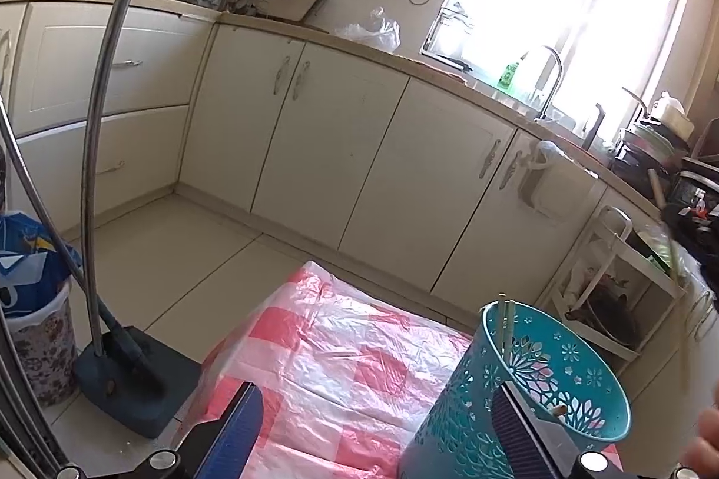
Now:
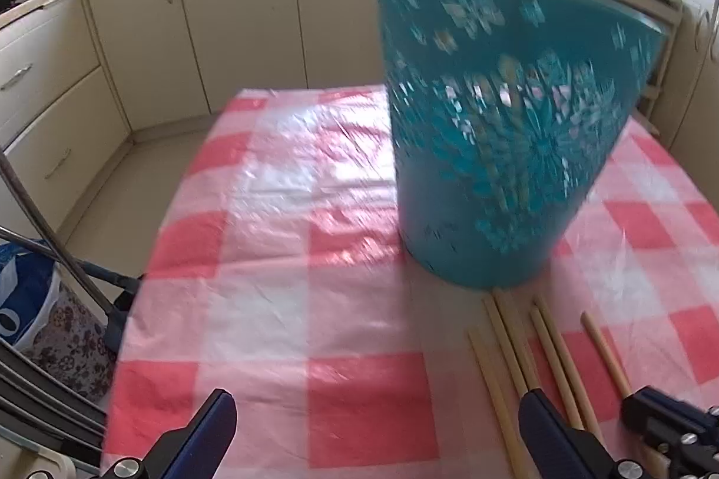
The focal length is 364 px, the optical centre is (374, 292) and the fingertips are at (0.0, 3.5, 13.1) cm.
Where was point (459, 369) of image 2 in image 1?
out of view
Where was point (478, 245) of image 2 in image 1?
out of view
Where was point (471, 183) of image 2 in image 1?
out of view
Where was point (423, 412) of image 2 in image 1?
out of view
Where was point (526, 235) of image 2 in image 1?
out of view
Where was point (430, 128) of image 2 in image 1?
[462, 447]
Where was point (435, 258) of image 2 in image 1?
out of view
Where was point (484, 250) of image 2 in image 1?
out of view
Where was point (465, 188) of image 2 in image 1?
out of view
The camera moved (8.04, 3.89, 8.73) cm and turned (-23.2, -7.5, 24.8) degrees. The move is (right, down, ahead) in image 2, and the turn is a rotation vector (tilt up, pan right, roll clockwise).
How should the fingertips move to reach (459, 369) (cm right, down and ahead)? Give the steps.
Match in image 1: out of view, so can't triangulate
Estimated depth ≈ 17.2 cm
Right of the camera ≈ 4.2 cm
Down from the camera ≈ 3.8 cm
Offset = (right, down, depth) − fingertips = (4.2, 3.8, 17.2) − (0.0, 3.5, 13.1) = (4.2, 0.3, 4.1) cm
Between the fingers? no
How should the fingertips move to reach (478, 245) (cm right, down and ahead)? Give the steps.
Match in image 1: out of view, so can't triangulate
Estimated depth ≈ 17.2 cm
Right of the camera ≈ 5.1 cm
Down from the camera ≈ -2.3 cm
Offset = (right, down, depth) − fingertips = (5.1, -2.3, 17.2) − (0.0, 3.5, 13.1) = (5.1, -5.8, 4.1) cm
Between the fingers? no
